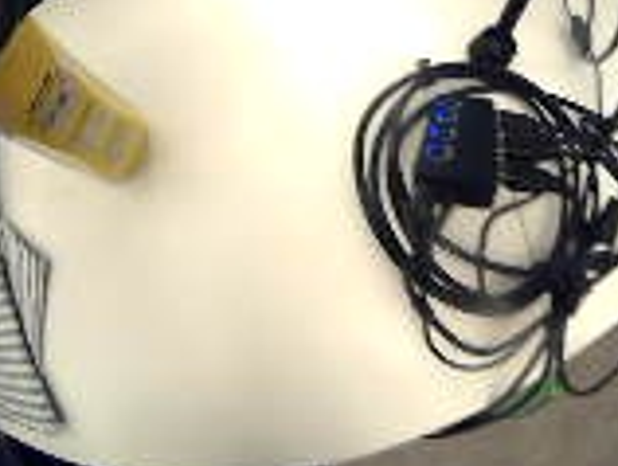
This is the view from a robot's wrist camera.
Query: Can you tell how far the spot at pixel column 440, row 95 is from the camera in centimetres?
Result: The spot at pixel column 440, row 95 sits about 15.1 centimetres away.
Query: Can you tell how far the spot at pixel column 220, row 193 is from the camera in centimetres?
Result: The spot at pixel column 220, row 193 sits about 17.5 centimetres away.
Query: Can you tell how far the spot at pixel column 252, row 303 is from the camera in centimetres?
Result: The spot at pixel column 252, row 303 sits about 16.8 centimetres away.
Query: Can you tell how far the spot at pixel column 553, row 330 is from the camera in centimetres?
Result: The spot at pixel column 553, row 330 sits about 12.7 centimetres away.
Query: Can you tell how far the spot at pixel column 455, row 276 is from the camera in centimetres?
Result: The spot at pixel column 455, row 276 sits about 15.9 centimetres away.
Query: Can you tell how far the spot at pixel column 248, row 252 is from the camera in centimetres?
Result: The spot at pixel column 248, row 252 sits about 17.1 centimetres away.
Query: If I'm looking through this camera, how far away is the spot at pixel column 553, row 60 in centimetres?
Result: 15.2 centimetres or so.
